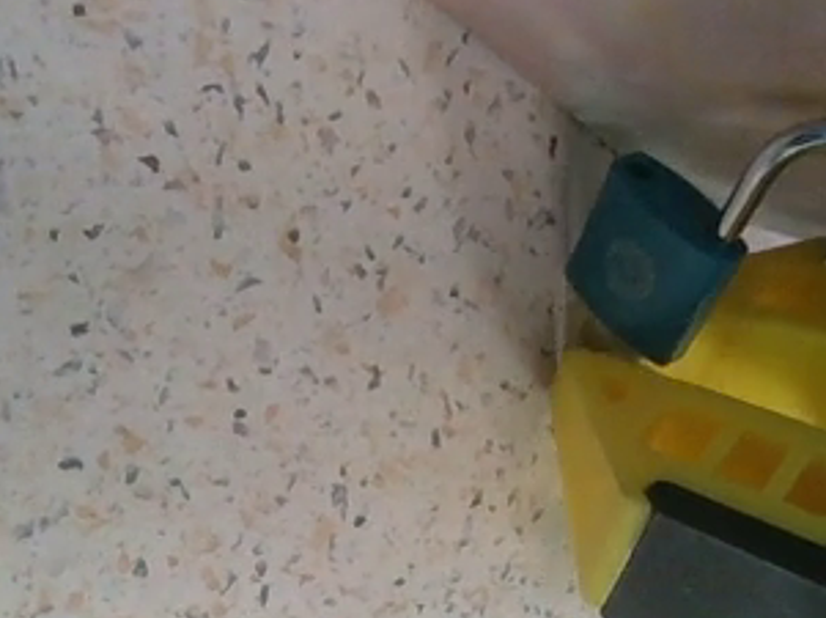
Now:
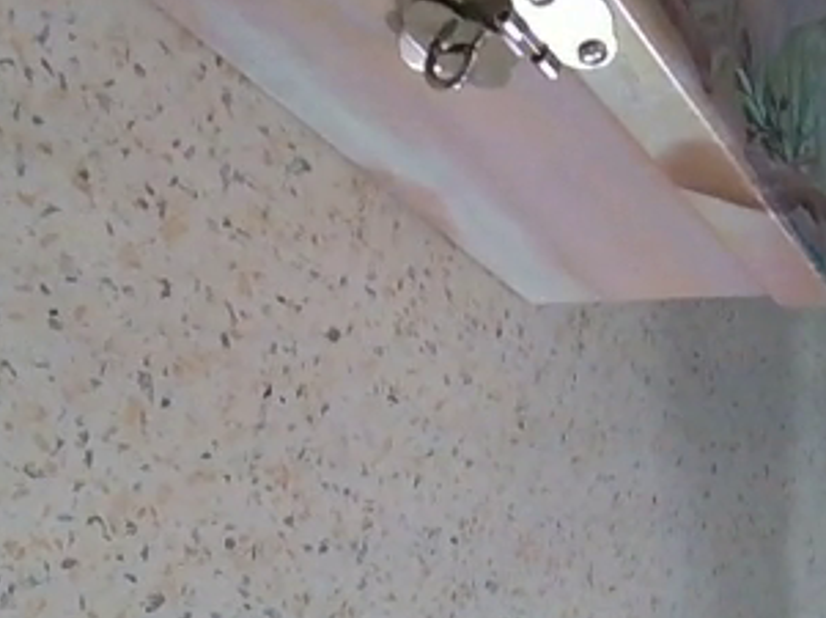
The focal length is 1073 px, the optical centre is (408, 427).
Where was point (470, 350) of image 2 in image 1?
hidden
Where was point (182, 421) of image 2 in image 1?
[376, 542]
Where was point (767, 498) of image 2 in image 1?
out of view
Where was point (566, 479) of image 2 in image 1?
hidden
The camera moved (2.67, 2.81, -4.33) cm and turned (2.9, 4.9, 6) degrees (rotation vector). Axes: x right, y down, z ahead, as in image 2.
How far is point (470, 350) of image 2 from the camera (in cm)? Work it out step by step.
In image 1: hidden, so can't triangulate
Depth by eye ≈ 27.4 cm
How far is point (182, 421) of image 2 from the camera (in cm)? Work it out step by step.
In image 1: (376, 542)
Lens distortion: small
Without the rotation = (376, 542) rotated by (-2.9, -4.9, -6) degrees = (299, 606)
Parallax in y = 606 - 421 = 185 px
Pixels from centre = 606 - 427 = 179 px
Depth = (focal length × move down - pixels from centre × move ahead) / parallax = (1073 × 2.81 - 179 × (-4.33)) / 185 = (3015.13 - (-775.07)) / 185 = 3790.2 / 185 = 20.5 cm
